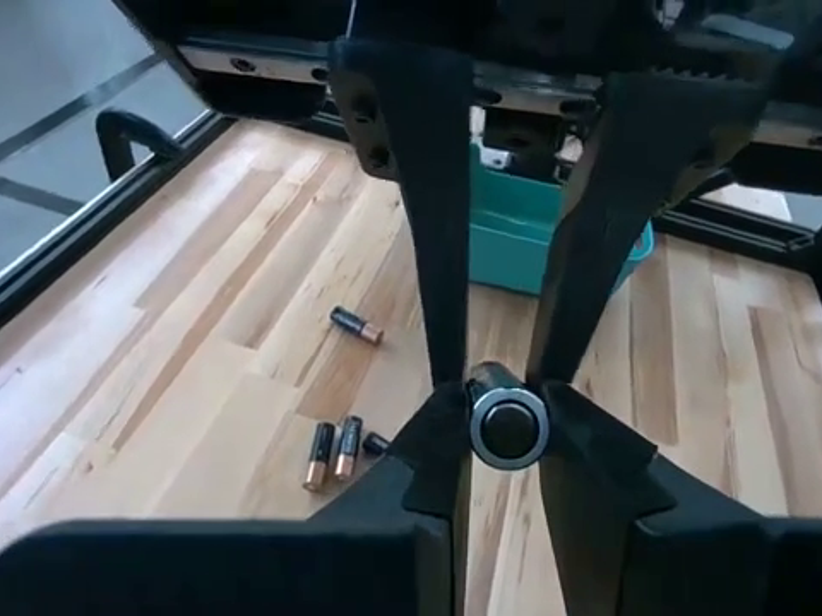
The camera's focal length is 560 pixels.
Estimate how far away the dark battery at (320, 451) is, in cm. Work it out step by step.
True size: about 4.7 cm
Edges: (312, 490), (326, 424)
Size in the image = sqrt((326 - 312)^2 + (490 - 424)^2) = 67 px
Distance = focal length * true size / size in the image = 560 * 4.7 / 67 = 39.3 cm
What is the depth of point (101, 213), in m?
0.508
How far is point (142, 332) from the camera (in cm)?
44.1
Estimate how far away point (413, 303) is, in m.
0.517
